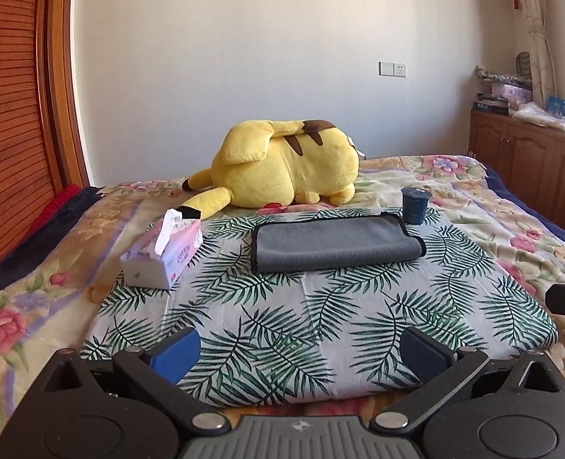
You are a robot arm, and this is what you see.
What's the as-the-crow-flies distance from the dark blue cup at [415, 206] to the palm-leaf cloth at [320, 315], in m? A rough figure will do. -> approximately 0.35m
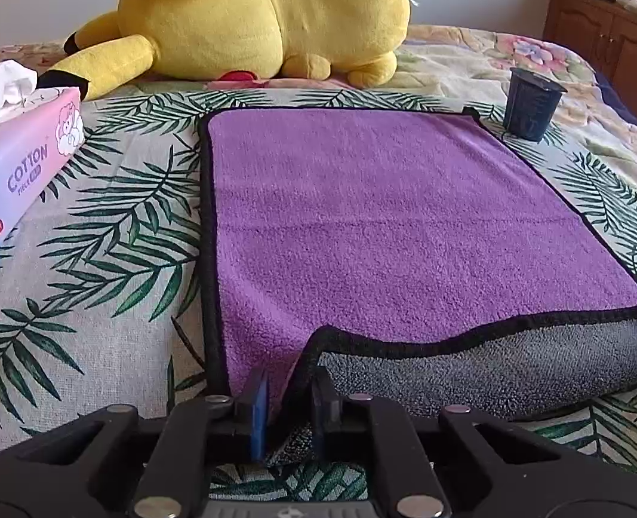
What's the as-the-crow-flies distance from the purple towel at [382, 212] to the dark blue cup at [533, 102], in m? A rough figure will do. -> approximately 0.26m
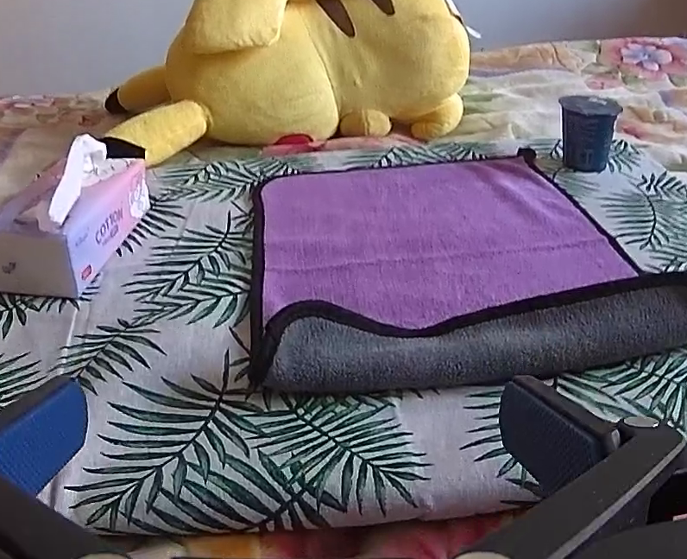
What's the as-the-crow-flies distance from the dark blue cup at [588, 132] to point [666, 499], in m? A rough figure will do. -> approximately 0.58m
